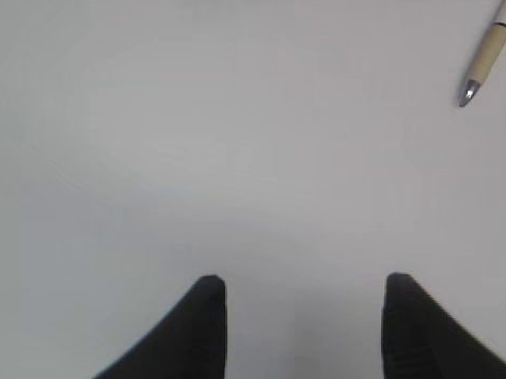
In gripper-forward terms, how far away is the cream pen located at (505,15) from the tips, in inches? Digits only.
9.3
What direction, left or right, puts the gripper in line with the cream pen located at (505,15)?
right
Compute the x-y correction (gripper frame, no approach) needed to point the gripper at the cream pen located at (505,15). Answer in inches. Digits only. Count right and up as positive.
(4.9, 1.9)
